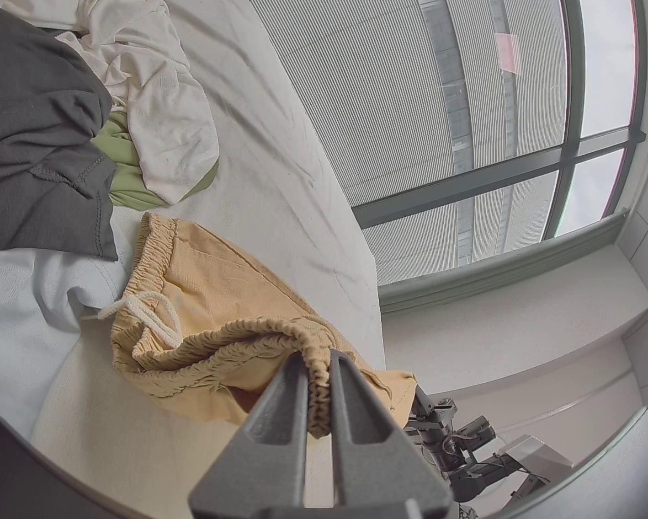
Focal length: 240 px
Find the depth of the surface at (494, 394). Use feet.
6.3
Is it the case that the surface at (364, 254) lies farther from the camera than the surface at (400, 273)?
no
How far into the scene is the surface at (138, 398), counting from the camera, in feet?
0.5
Depth to the surface at (239, 194), please. Use feet.
1.2
Depth comparison between the surface at (522, 216) and the surface at (327, 315): which is farther?
surface at (522, 216)
